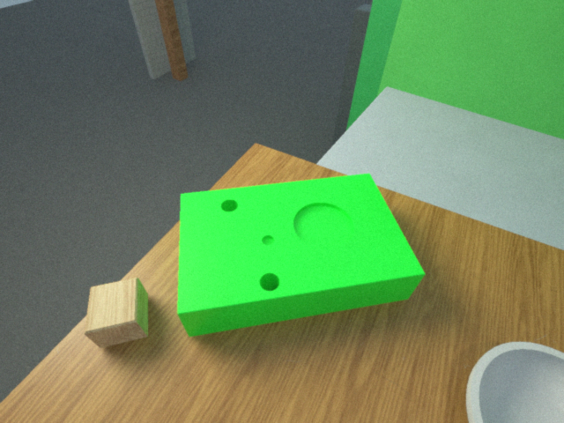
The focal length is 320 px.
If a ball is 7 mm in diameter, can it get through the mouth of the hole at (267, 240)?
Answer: yes
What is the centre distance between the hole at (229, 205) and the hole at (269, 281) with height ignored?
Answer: 80 mm
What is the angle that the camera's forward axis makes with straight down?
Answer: 42°
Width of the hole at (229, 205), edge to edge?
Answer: 15 mm
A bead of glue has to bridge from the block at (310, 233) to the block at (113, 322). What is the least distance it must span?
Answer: 29 mm
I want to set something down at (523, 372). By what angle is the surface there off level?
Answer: 37°
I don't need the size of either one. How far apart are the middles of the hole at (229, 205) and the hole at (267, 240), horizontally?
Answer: 49 mm
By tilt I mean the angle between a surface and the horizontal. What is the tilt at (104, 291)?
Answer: 0°
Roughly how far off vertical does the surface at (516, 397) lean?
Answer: 90°
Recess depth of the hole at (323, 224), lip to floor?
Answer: 4 mm
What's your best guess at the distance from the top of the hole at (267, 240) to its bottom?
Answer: 4 mm
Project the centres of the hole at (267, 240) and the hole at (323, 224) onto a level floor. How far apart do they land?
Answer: 48 mm
